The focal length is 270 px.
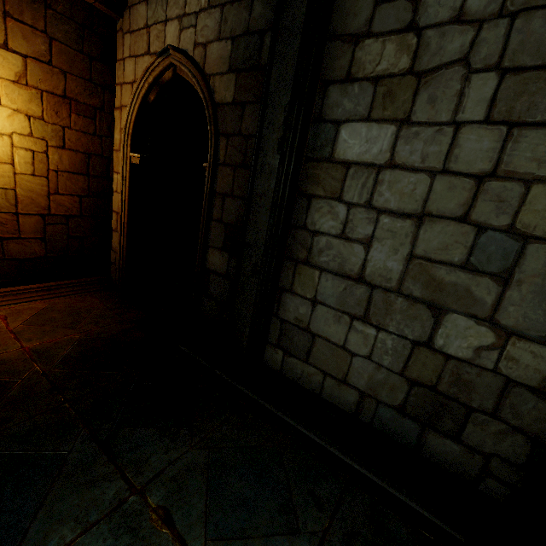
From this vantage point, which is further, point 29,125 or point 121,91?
point 121,91

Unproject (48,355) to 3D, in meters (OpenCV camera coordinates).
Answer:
(-2.71, 0.99, 3.29)

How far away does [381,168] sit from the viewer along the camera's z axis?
8.18 ft

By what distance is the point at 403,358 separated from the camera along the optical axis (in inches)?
102

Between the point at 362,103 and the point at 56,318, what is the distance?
16.0ft

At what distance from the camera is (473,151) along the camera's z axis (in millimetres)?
2111

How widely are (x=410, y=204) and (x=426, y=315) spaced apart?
3.26 ft

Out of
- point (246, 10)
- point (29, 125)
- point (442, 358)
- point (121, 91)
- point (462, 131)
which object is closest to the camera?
point (462, 131)

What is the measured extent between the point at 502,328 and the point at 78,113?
6.13m

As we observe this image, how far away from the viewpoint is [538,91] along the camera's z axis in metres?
1.88

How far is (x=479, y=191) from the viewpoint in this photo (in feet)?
6.96

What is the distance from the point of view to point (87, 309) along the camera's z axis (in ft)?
14.7

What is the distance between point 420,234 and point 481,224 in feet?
1.40

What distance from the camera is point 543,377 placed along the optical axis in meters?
2.05

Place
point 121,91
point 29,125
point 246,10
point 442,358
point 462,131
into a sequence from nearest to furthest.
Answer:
1. point 462,131
2. point 442,358
3. point 246,10
4. point 29,125
5. point 121,91

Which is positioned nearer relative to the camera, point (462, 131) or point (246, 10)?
point (462, 131)

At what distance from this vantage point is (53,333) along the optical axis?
12.2ft

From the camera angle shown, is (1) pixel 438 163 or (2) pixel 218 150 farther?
(2) pixel 218 150

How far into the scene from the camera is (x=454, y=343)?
7.68 feet

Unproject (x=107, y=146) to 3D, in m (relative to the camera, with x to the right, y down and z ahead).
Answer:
(-2.92, -2.23, 4.80)

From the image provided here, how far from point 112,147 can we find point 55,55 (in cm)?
132

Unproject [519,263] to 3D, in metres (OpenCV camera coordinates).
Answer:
(1.85, -0.07, 2.04)

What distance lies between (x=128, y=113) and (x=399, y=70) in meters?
4.15
